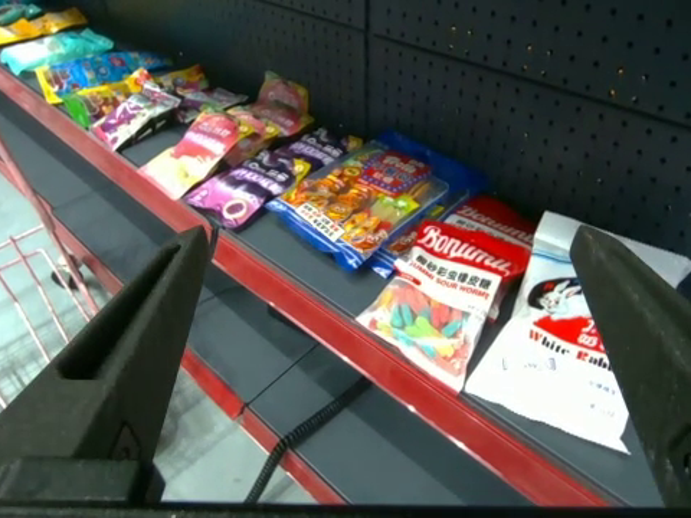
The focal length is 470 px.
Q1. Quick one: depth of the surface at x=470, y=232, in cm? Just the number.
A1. 54

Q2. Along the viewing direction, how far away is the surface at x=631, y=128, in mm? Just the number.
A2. 497

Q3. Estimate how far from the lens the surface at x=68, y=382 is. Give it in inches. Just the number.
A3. 3

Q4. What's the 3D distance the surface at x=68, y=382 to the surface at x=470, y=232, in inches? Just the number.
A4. 20

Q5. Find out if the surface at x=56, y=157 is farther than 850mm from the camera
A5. yes

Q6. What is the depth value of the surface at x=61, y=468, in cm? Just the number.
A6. 6

